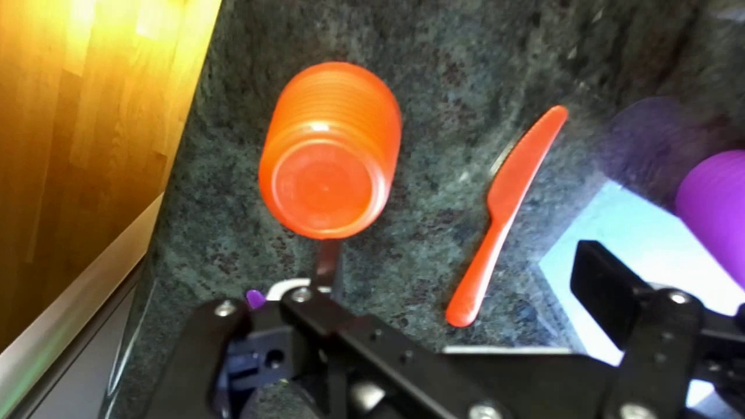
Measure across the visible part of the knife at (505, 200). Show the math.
True span: about 16.9 cm
Endpoints: (449, 324), (547, 109)
Apparent span = sqrt((547 - 449)^2 + (324 - 109)^2) = 236 px
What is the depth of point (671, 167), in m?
0.271
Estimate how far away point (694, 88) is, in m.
0.246
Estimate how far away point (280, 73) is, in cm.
24.3
